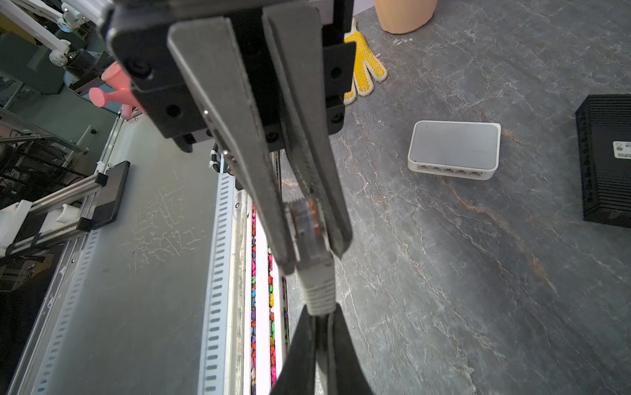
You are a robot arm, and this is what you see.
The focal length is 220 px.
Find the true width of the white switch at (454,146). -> 72 mm
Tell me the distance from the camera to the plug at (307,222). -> 72 mm
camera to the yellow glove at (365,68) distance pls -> 433 mm
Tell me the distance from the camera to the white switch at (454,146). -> 296 mm
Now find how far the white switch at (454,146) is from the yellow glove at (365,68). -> 234 mm
